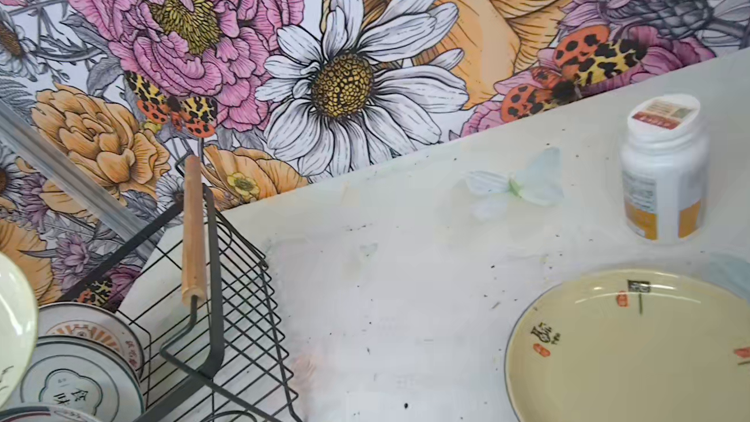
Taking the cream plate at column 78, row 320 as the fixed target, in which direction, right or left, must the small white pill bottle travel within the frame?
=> left
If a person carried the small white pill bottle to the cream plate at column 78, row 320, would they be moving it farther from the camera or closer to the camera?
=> farther
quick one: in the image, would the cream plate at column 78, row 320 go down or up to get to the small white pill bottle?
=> up
